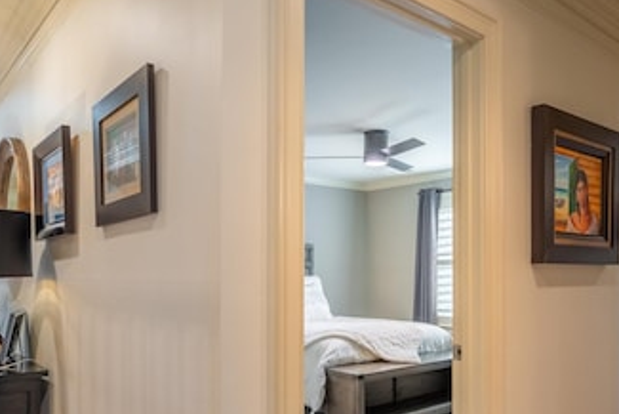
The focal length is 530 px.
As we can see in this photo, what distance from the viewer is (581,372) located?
2.35 meters

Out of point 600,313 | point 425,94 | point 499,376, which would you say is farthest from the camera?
point 425,94

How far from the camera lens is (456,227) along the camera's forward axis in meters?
2.03

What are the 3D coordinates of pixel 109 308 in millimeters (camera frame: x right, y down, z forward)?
(-691, 354, 1804)

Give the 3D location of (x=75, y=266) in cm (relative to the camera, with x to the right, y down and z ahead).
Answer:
(-94, 24, 212)

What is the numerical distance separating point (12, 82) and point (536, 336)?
302cm

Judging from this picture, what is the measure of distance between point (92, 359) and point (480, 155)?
1.61 meters

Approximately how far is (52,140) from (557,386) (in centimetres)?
236

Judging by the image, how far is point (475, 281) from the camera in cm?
195

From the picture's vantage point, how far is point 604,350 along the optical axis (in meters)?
2.50

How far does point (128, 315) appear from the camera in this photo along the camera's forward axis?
1670 mm

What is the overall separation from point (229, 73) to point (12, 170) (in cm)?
222

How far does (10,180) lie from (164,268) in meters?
2.02

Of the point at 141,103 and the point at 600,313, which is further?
the point at 600,313

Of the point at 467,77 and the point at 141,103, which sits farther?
the point at 467,77

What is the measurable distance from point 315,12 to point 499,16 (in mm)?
927

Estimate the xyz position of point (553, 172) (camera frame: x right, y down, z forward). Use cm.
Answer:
(98, -13, 221)

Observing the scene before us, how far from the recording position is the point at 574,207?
7.59 ft

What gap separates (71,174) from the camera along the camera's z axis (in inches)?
84.3

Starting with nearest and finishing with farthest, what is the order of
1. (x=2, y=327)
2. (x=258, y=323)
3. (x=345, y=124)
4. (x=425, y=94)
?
1. (x=258, y=323)
2. (x=2, y=327)
3. (x=425, y=94)
4. (x=345, y=124)

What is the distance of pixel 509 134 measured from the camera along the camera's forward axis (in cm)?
210

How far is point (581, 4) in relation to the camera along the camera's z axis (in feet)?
8.22

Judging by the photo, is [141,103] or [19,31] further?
[19,31]
